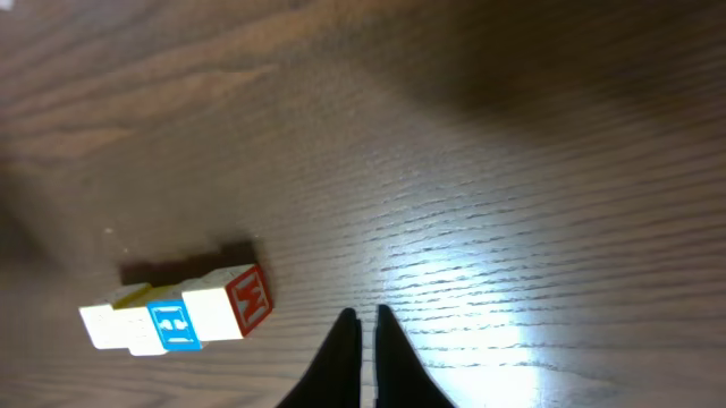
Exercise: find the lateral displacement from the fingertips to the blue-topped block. 10.4 cm left.
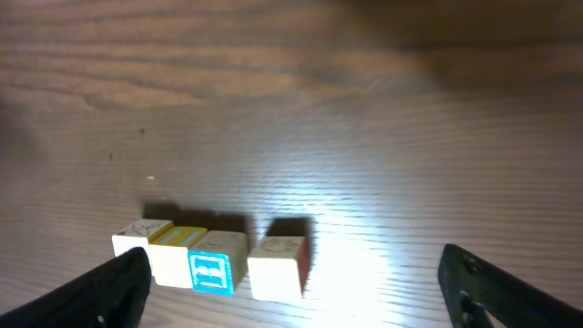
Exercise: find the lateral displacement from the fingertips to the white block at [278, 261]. 0.7 cm left.
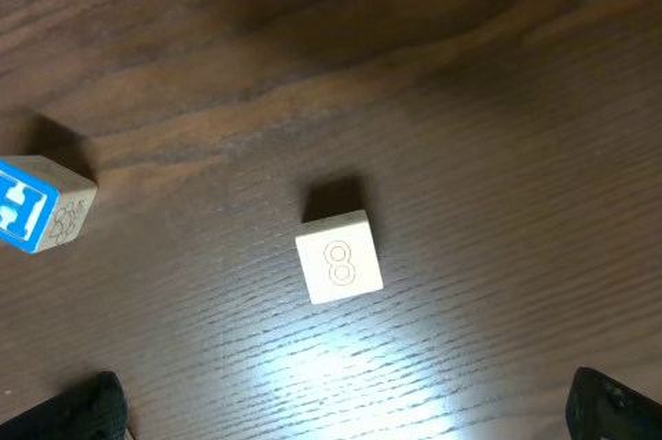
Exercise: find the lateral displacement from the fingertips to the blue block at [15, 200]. 12.9 cm left.
